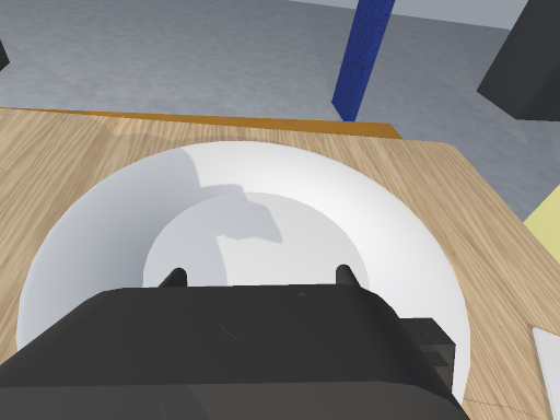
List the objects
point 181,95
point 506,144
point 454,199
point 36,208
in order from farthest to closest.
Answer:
point 506,144 → point 181,95 → point 454,199 → point 36,208

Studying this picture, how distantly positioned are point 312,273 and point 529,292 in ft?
0.448

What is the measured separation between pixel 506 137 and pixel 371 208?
2294mm

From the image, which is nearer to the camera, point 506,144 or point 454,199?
point 454,199

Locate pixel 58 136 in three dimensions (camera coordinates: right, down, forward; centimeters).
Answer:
(-16.5, -5.5, 23.9)

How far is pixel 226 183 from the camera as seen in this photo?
0.217 meters

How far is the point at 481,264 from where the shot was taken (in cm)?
20.6

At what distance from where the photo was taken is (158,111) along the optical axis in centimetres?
162.0

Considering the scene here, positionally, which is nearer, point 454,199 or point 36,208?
point 36,208

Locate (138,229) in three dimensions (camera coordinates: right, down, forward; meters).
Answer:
(-0.078, 0.011, 0.176)

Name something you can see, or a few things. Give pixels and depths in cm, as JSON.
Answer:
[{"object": "plate", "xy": [243, 236], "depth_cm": 18.8}]

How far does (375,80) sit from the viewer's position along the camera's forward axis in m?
2.398

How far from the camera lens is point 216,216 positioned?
197 mm

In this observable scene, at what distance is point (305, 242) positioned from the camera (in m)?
0.192

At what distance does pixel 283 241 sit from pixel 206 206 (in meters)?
0.055

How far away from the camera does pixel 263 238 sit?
0.189 m

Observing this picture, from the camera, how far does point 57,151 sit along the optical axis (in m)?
0.226
